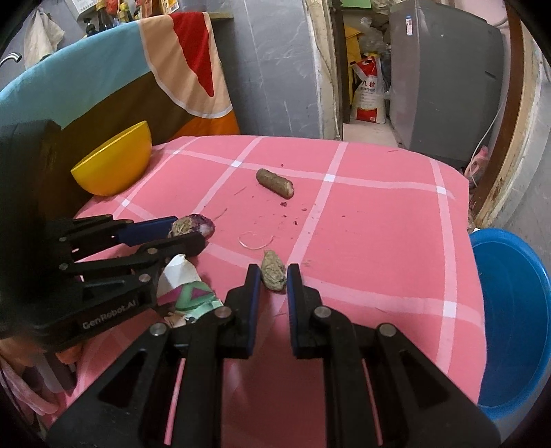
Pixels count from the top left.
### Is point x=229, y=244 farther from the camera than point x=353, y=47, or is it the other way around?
point x=353, y=47

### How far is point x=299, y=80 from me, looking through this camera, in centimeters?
48.8cm

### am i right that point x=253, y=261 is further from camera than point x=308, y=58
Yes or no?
no

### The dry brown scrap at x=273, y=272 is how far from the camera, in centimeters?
12.3cm

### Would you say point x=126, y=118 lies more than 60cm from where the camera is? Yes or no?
no

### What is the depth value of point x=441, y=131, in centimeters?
67.2cm

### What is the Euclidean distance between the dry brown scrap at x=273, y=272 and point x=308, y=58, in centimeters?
55.3cm

